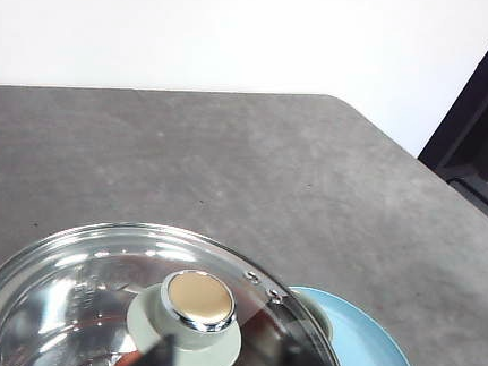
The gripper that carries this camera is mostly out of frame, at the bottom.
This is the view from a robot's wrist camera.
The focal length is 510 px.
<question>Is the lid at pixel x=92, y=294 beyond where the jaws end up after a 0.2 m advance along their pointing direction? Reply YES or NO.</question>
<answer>YES</answer>
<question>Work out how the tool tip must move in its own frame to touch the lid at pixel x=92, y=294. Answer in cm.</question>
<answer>left 10.2 cm, then down 9.7 cm, then forward 23.6 cm</answer>
